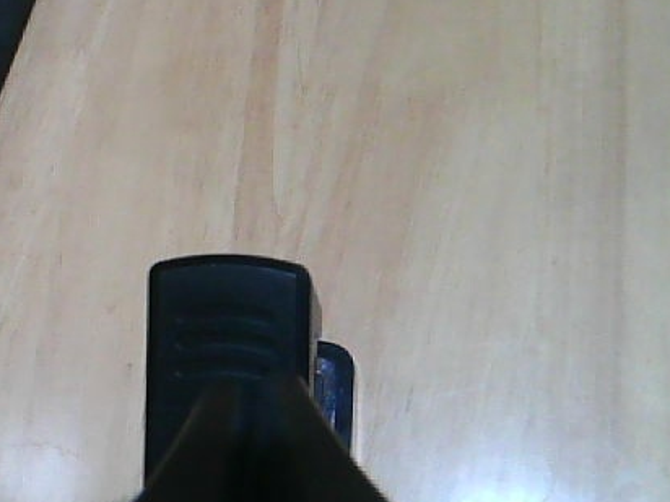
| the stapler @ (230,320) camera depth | 0.156 m |
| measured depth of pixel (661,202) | 0.247 m |
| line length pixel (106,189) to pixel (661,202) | 0.174 m |
